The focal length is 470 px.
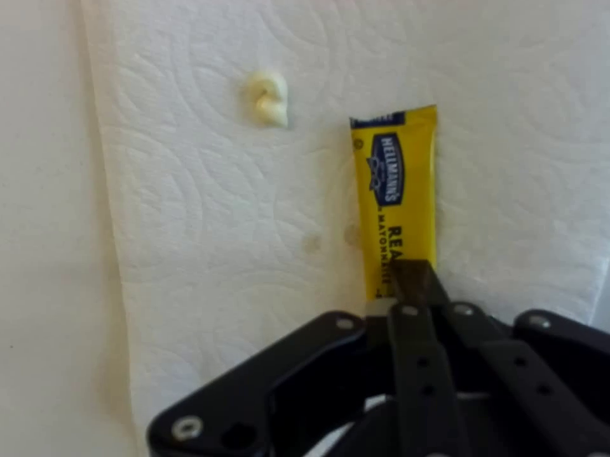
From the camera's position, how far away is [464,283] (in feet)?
0.571

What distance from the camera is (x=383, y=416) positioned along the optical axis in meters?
0.089

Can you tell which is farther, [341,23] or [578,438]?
[341,23]

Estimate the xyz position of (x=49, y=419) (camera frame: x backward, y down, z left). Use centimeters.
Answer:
(-21.8, 8.7, 11.6)

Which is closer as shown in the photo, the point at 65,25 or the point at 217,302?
the point at 65,25

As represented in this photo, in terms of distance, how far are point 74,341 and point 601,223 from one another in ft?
0.683

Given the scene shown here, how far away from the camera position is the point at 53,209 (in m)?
0.181

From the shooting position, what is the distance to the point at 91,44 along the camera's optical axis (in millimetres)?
158

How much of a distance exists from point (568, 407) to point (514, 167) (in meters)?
0.092

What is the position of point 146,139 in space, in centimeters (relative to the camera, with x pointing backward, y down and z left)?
(-16.6, -3.1, 5.5)

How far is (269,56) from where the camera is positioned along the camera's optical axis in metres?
0.154

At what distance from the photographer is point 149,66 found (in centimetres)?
15.8

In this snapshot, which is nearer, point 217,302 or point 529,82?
point 529,82

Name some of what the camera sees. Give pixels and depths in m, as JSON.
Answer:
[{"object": "cream dab", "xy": [270, 101], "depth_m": 0.156}, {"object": "paper towel", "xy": [204, 210], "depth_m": 0.174}, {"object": "bench", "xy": [0, 221], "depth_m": 0.185}, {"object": "yellow packet", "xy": [398, 201], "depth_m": 0.160}]

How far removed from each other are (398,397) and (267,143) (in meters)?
0.103

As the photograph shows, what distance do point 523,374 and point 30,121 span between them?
17.5 centimetres

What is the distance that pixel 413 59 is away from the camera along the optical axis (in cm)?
14.8

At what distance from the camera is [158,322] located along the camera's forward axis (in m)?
0.191
